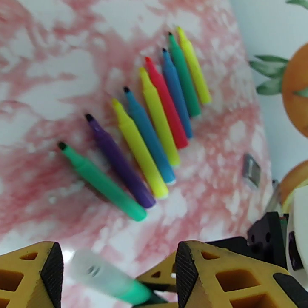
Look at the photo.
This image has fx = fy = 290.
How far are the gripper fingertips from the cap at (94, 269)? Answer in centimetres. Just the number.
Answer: 2.3
